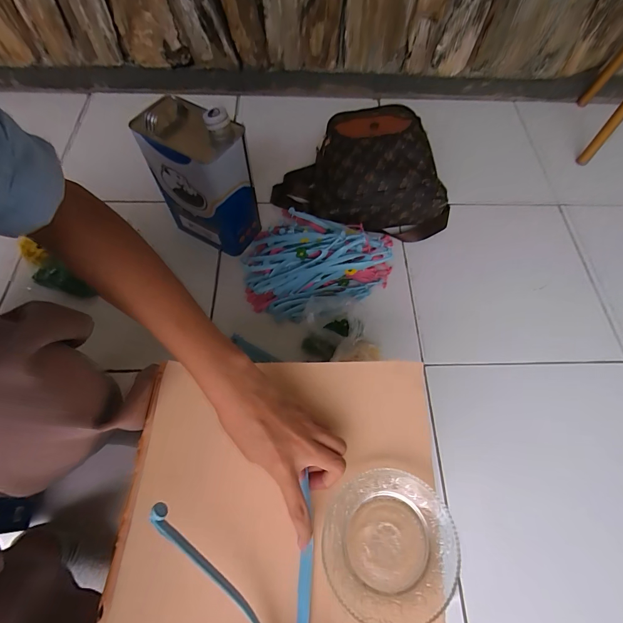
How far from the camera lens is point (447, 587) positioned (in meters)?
0.285

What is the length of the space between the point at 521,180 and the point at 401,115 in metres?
0.726

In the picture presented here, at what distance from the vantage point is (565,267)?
2.255 ft

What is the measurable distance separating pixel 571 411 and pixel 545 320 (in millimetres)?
180

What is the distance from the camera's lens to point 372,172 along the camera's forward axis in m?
0.649

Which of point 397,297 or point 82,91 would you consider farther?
point 82,91

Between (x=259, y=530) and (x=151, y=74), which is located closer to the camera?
(x=259, y=530)

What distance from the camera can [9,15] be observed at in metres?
0.798

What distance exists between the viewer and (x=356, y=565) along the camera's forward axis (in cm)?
30.4

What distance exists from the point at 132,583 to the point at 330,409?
0.722 feet

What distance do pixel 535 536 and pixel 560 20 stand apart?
114.9 centimetres

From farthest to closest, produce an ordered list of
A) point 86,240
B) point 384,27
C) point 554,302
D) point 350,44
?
point 350,44 → point 384,27 → point 554,302 → point 86,240

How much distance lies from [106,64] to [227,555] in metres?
1.098

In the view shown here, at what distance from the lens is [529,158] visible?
112.5 cm

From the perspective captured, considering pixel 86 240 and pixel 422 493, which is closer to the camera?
pixel 86 240

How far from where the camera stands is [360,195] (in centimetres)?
66.0

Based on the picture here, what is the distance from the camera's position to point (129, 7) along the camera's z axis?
78.1 centimetres

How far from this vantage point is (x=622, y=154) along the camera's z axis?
3.412ft

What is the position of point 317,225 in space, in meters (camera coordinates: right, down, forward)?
(0.014, -0.168, 0.684)

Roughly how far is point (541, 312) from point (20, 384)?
0.788 m

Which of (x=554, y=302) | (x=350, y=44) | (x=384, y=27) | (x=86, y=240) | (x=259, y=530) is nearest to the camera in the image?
(x=86, y=240)

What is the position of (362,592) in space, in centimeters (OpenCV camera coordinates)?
(4.4, 23.5, 29.1)

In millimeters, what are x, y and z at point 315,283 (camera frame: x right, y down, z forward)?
(9, -53, 665)
